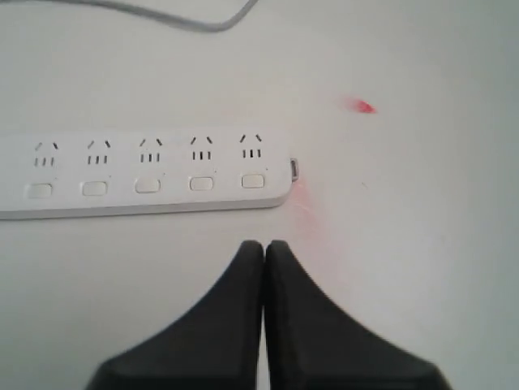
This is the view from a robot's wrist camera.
[INFO] the switches sideways correction: 9cm left.
[INFO] forward gap from the fingertips along the gripper's pointing direction to the switches: 20cm.
